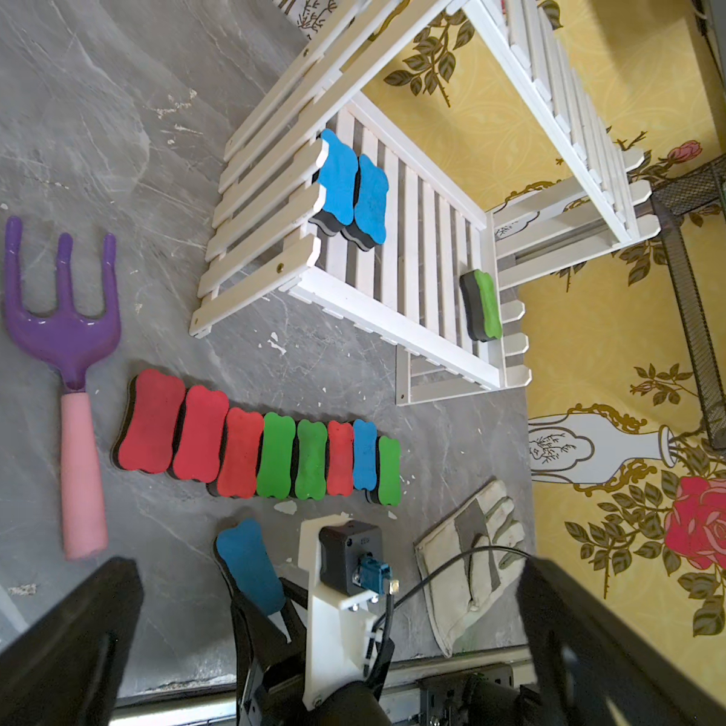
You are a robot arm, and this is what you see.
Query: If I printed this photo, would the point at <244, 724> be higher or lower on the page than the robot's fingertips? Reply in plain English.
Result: In the photo, the point at <244, 724> appears lower than the robot's fingertips.
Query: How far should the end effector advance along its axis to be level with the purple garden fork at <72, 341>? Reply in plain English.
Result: Only counting the approach direction, the purple garden fork at <72, 341> is forward of the fingertip plane by 20.3 centimeters.
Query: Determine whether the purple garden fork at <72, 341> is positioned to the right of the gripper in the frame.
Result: no
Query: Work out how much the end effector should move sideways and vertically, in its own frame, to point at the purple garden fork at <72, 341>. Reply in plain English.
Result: Aligning the claw with the purple garden fork at <72, 341> in the end effector's frame takes 18.1 centimeters to the left and 3.8 centimeters down.
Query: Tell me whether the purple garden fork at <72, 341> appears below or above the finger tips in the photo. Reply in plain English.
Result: In the photo, the purple garden fork at <72, 341> is above the finger tips.
